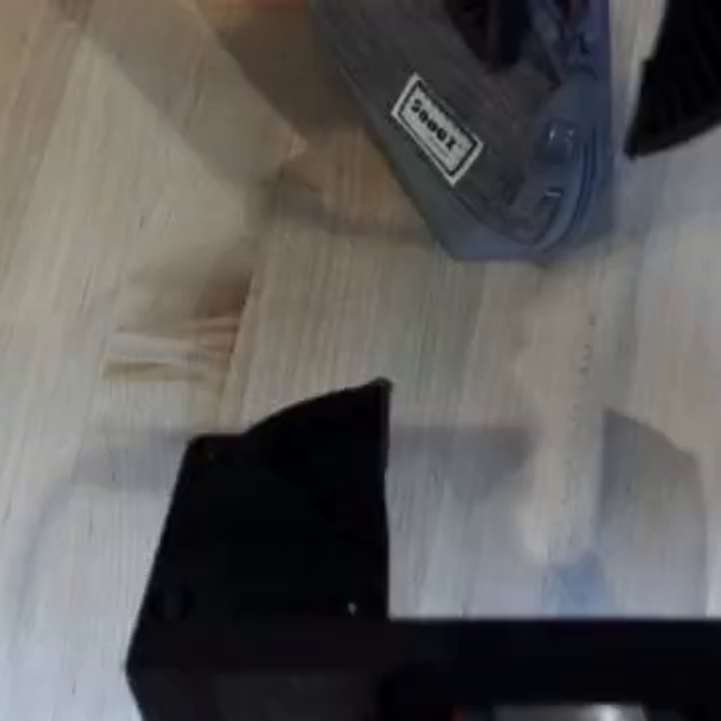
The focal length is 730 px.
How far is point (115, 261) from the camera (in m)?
0.287
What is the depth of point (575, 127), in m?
0.233
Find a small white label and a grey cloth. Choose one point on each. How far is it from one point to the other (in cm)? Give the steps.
Small white label: at (447, 141), depth ~ 26.2 cm
Grey cloth: at (509, 211), depth ~ 26.3 cm
Gap across the image ~ 3.3 cm
Depth gap = 26.3 - 26.2 = 0.1 cm
Straight-line distance = sqrt(gap across the image**2 + depth gap**2) = sqrt(3.3**2 + 0.1**2) = 3.3 cm
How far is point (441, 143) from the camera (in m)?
0.264
